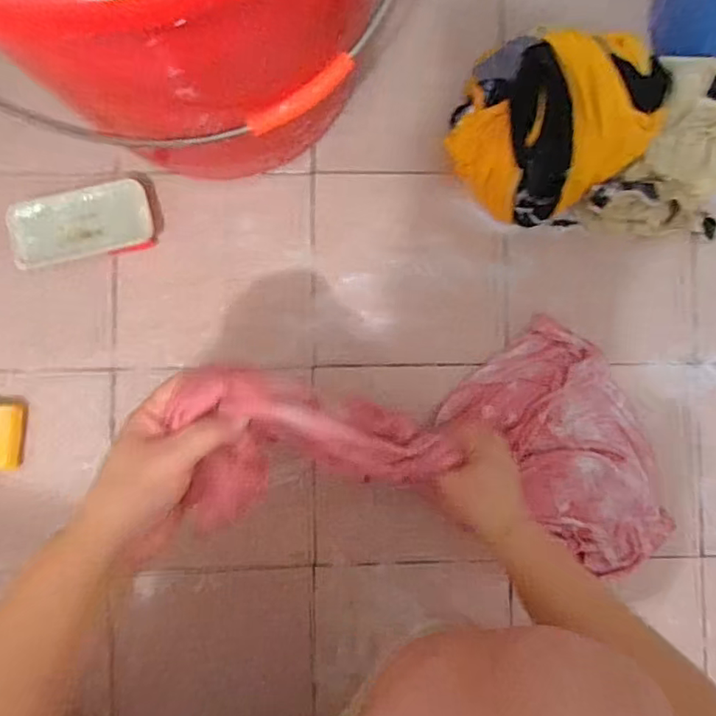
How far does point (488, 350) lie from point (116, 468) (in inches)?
14.84

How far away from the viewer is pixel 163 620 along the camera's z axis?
557mm

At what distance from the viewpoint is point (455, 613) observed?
53.7 centimetres

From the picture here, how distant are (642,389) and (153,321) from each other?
514 millimetres

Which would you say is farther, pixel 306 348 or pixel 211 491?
pixel 306 348

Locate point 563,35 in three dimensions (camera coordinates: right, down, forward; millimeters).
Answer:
(171, -269, 460)

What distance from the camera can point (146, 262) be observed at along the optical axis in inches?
22.21

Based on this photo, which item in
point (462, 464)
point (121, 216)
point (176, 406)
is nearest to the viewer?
point (176, 406)

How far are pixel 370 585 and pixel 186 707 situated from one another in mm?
223

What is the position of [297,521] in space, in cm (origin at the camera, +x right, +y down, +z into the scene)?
(-6.1, 16.7, 56.3)

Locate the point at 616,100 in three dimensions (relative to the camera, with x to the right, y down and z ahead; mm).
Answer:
(218, -217, 466)

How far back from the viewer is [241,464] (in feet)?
1.189

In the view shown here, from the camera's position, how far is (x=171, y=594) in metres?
0.559

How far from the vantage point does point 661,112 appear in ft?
1.567

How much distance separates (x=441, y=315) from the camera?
57.2 centimetres

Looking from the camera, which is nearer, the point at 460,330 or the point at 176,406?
the point at 176,406

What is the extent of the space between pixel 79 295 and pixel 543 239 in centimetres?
47.9

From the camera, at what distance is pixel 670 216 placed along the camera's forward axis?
1.745 ft

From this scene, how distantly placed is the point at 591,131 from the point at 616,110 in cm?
2.5

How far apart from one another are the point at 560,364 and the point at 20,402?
0.542 m

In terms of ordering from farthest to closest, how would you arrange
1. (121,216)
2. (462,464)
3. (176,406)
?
1. (121,216)
2. (462,464)
3. (176,406)

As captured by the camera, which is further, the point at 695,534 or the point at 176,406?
the point at 695,534

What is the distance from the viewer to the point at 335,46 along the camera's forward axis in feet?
1.295
